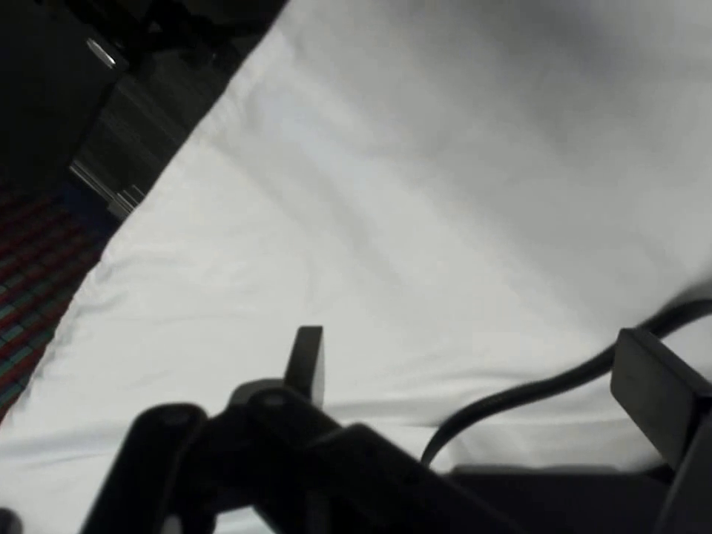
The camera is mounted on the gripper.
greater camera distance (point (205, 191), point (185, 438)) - Point (205, 191).
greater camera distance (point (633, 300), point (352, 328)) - Point (352, 328).
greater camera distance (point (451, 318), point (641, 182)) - Point (451, 318).
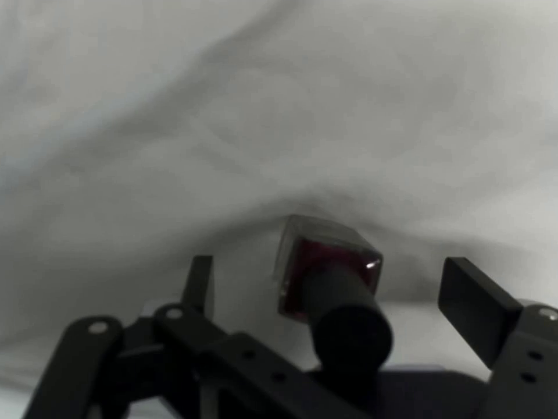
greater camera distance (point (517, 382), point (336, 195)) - Point (336, 195).
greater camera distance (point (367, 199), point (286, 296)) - Point (367, 199).
